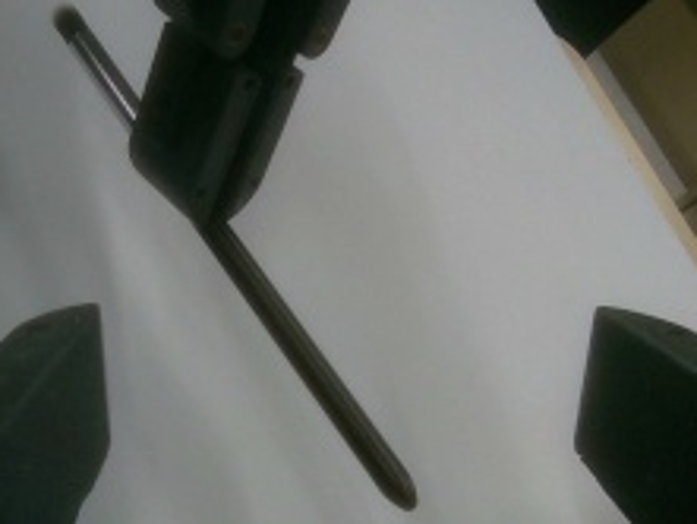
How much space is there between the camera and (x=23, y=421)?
0.217 feet

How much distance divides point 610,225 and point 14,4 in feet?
1.12

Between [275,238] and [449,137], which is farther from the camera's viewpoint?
[449,137]

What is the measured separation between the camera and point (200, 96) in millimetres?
137

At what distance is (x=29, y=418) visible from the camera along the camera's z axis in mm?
67

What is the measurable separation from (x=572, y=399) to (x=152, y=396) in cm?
18.8

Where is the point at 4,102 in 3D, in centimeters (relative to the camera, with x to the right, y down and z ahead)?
(-10.6, -4.9, 20.3)

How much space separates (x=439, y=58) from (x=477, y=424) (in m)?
0.24

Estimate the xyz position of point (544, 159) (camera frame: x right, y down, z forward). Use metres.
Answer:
(0.114, -0.060, 0.422)

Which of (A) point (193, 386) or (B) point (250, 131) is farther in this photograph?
(A) point (193, 386)

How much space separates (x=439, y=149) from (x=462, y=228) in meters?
0.05

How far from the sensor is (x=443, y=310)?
27.6 centimetres

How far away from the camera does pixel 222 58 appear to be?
13.2 centimetres

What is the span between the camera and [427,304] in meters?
0.27

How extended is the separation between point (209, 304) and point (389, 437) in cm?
7.2

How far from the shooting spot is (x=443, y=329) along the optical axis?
0.883 feet

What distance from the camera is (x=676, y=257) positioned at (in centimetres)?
46.0

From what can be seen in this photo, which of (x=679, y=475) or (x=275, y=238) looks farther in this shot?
(x=275, y=238)

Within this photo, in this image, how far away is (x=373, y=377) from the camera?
231 millimetres

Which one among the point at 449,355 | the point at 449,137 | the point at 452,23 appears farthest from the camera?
the point at 452,23

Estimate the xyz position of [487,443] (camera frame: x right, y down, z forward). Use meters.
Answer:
(0.049, 0.065, 0.247)

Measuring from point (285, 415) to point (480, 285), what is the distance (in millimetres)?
132

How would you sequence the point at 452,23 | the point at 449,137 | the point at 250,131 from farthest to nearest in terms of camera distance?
1. the point at 452,23
2. the point at 449,137
3. the point at 250,131
